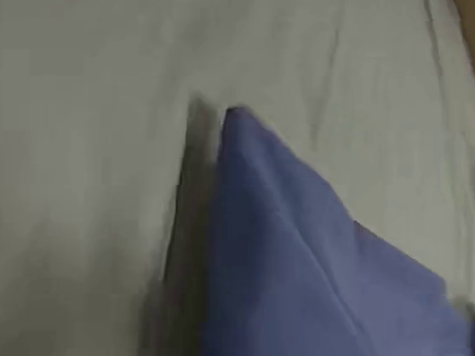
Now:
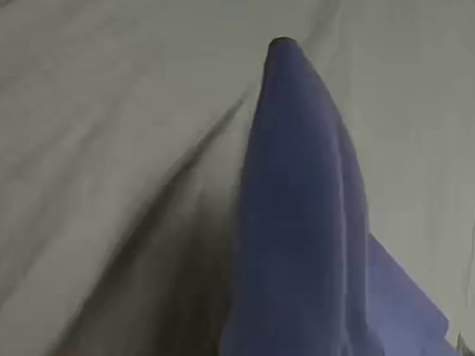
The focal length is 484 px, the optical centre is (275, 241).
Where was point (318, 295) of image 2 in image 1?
moved
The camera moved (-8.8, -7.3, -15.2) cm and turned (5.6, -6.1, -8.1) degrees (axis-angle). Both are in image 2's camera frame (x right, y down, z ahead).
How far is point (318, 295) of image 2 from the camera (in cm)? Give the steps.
Match in image 1: it moved, so can't triangulate
Depth by eye: about 10.7 cm
